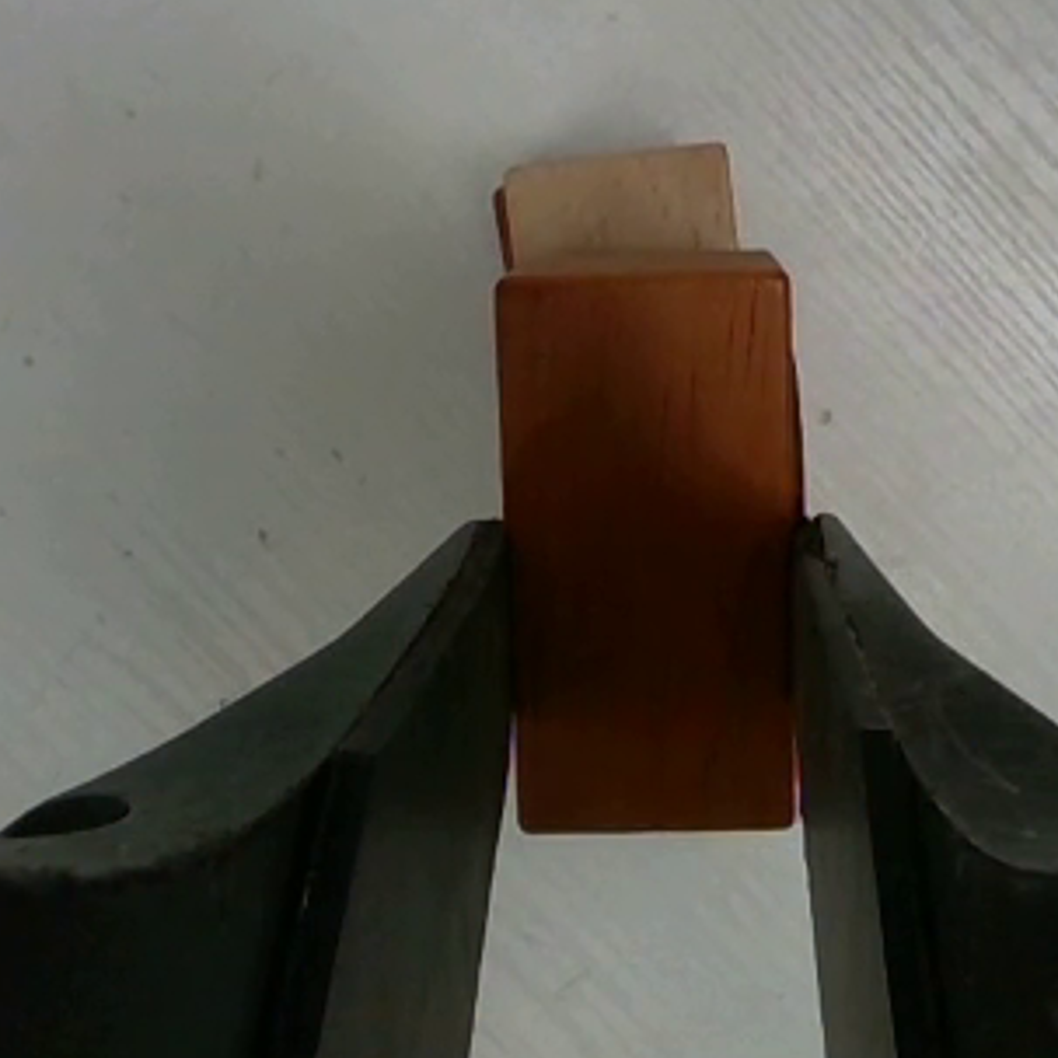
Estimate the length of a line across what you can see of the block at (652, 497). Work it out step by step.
Physical span: about 6.0 cm
Endpoints: (642, 256), (667, 828)
Span in the image = sqrt((667 - 642)^2 + (828 - 256)^2) = 573 px
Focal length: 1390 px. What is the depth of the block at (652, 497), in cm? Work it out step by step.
Depth = focal length * physical span / span in the image = 1390 * 6.0 / 573 = 14.6 cm
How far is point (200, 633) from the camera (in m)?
0.218
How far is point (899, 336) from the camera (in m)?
0.214
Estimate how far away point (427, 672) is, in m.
0.100
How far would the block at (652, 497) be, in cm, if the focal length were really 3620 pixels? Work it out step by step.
Depth = focal length * physical span / span in the image = 3620 * 6.0 / 573 = 37.9 cm
